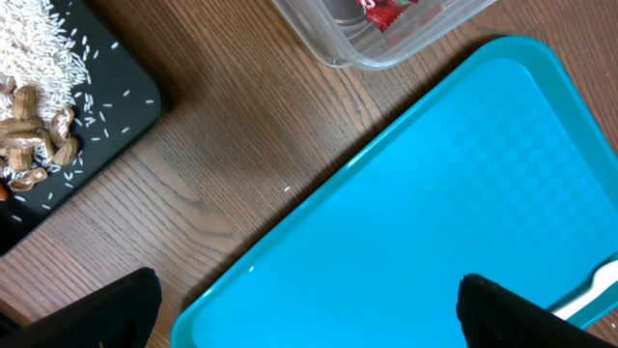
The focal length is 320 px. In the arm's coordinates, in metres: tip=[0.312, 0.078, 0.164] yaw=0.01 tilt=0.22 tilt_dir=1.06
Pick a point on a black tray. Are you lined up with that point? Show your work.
Black tray: at (119, 75)
Going straight down, the gripper lands at: (286, 161)
Offset right in the picture ≈ -0.120 m
Offset up in the picture ≈ 0.067 m
Picture right, in the arm's axes = (cos(yaw), sin(yaw)) = (cos(0.01), sin(0.01)) = (1.000, 0.010)
Picture up, in the arm's axes = (-sin(yaw), cos(yaw)) = (-0.010, 1.000)
Move = offset right × picture right + offset up × picture up = -0.120 × (1.000, 0.010) + 0.067 × (-0.010, 1.000) = (-0.121, 0.066) m
Target = tip + move = (0.312, 0.078) + (-0.121, 0.066) = (0.191, 0.144) m
Distance to move = √((-0.121)² + 0.066²) = 0.138 m
Lined up (within 0.02 m)? 0.138 ≥ 0.02, so no
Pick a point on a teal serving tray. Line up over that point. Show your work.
Teal serving tray: at (477, 191)
Going straight down, the gripper lands at: (286, 161)
Offset right in the picture ≈ 0.171 m
Offset up in the picture ≈ -0.029 m
Picture right, in the arm's axes = (cos(yaw), sin(yaw)) = (cos(0.01), sin(0.01)) = (1.000, 0.010)
Picture up, in the arm's axes = (-sin(yaw), cos(yaw)) = (-0.010, 1.000)
Move = offset right × picture right + offset up × picture up = 0.171 × (1.000, 0.010) + (-0.029) × (-0.010, 1.000) = (0.171, -0.027) m
Target = tip + move = (0.312, 0.078) + (0.171, -0.027) = (0.483, 0.051) m
Distance to move = √(0.171² + (-0.027)²) = 0.173 m
Lined up to begin with (within 0.02 m)? 0.173 ≥ 0.02, so no
